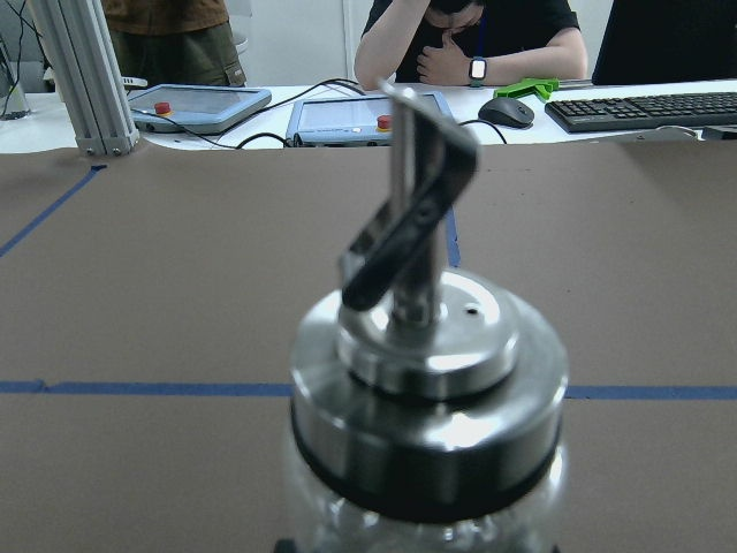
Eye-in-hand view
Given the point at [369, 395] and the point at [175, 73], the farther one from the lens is the point at [175, 73].
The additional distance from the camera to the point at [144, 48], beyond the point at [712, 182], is 969 mm.
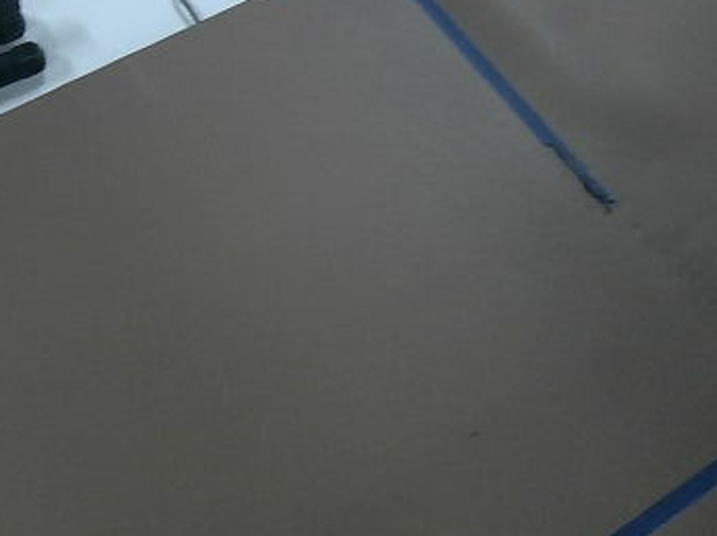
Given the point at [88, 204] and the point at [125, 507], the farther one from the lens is the point at [88, 204].
